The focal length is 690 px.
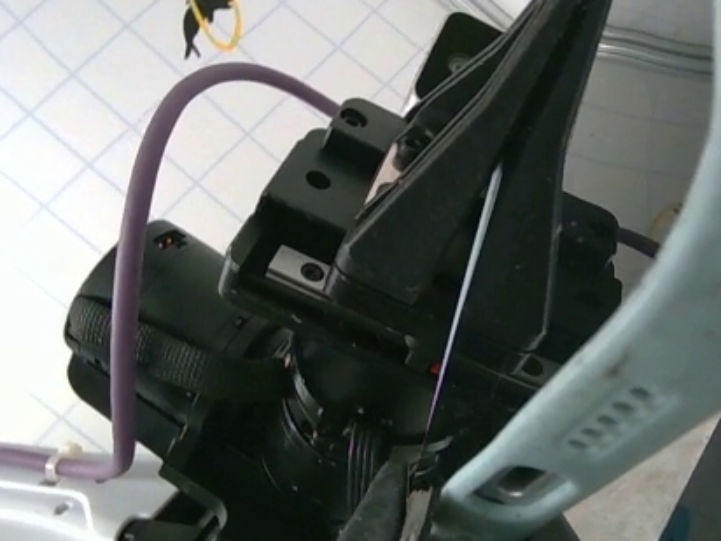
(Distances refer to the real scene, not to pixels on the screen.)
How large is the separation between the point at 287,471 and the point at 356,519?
0.511 feet

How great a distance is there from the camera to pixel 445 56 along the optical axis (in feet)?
0.719

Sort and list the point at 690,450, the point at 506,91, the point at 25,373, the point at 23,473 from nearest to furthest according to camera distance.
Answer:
the point at 506,91 → the point at 23,473 → the point at 690,450 → the point at 25,373

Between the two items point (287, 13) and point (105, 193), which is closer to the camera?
point (105, 193)

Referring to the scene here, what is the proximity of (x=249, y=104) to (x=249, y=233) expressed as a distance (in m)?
0.698

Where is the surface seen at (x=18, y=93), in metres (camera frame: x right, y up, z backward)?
(-0.383, 0.200, -0.812)

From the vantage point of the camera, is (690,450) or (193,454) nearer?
(193,454)

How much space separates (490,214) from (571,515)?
0.572 meters

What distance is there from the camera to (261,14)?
85.4 cm

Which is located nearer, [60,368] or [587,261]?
[587,261]

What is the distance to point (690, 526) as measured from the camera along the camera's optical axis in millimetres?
443

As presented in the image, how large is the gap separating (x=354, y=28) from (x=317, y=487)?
2.441ft

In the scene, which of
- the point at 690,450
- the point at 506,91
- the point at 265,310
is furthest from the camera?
the point at 690,450

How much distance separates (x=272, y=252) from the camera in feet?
0.564

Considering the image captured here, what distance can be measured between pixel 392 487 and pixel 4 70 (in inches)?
34.38

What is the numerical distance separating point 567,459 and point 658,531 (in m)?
0.503

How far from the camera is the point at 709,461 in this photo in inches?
18.67

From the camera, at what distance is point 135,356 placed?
222mm

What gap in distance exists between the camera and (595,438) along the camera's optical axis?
0.057 meters

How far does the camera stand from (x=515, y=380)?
157 mm

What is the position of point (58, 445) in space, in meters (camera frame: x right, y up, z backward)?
(-0.311, -0.181, -0.756)

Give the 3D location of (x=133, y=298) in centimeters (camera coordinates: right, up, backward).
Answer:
(-6.6, -0.8, -21.2)

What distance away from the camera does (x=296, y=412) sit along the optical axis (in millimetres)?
210
